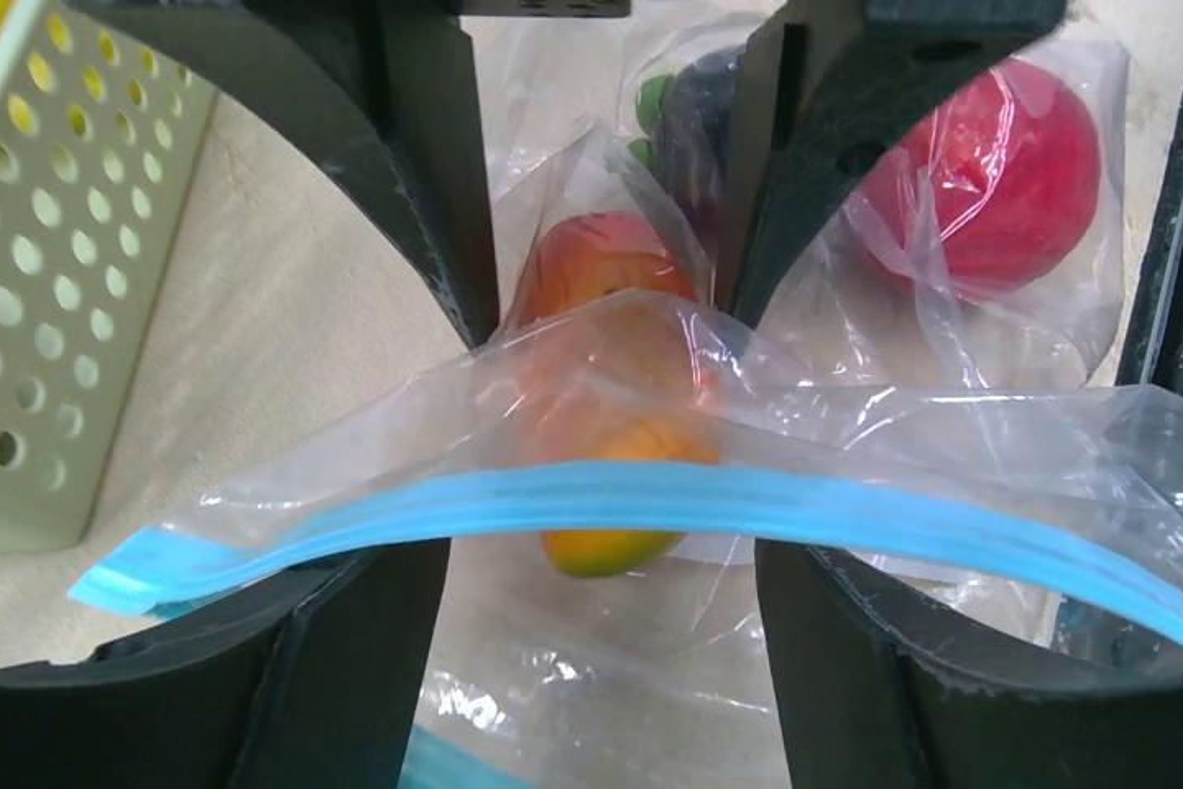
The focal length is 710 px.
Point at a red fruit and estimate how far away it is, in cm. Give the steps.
Position in the image: (1001, 148)
Edges: (940, 240), (1079, 100)
Apparent size = √((1079 − 940)² + (240 − 100)²) = 197 px
Actual size ≈ 6.0 cm
Distance = focal length × actual size ÷ apparent size = 710 × 6.0 ÷ 197 = 21.6 cm
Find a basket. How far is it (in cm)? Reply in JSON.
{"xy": [61, 163], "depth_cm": 18.4}
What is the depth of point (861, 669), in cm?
8.1
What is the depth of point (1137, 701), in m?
0.04
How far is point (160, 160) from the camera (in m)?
0.23
